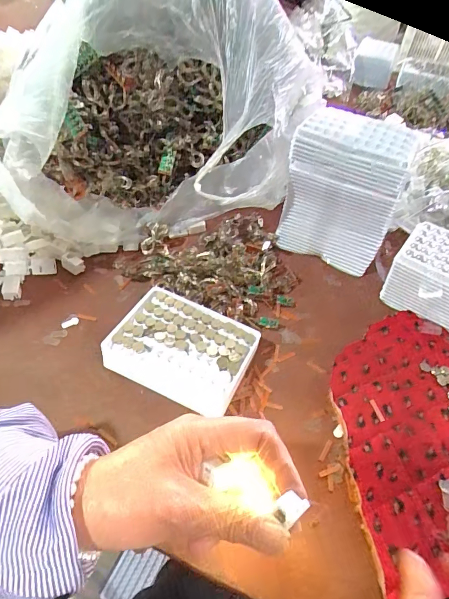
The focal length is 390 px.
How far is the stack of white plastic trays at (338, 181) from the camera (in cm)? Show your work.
Edges: (377, 119), (328, 264)
Physical size ≈ 19.3 cm
Apparent size = sqrt((377 - 328)^2 + (264 - 119)^2) = 153 px
Distance from the camera = focal length * physical size / apparent size = 390 * 19.3 / 153 = 49.2 cm
